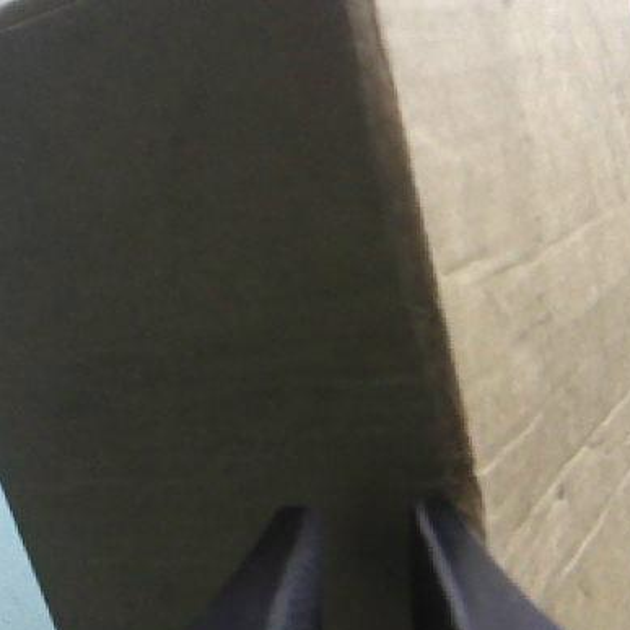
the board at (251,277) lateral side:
left
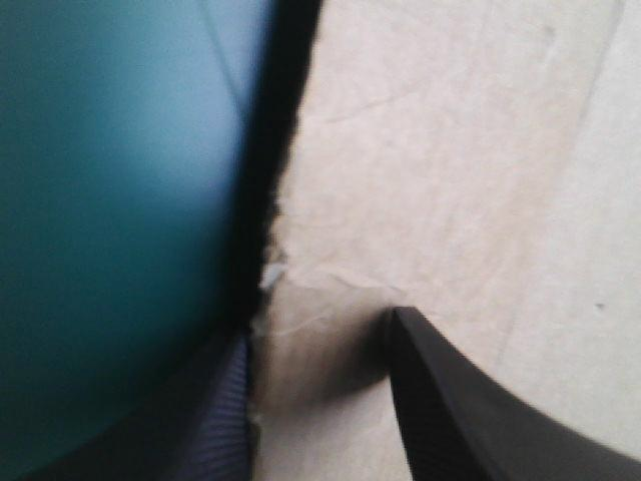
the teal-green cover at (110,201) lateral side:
left
